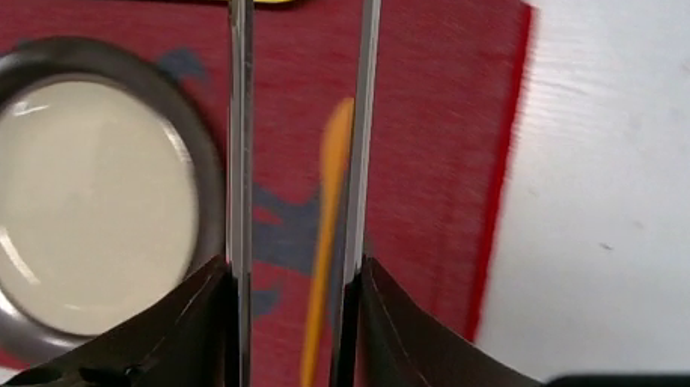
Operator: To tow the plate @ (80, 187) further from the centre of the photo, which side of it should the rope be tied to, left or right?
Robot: Left.
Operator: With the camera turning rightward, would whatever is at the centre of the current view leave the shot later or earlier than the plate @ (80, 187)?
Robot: Later.
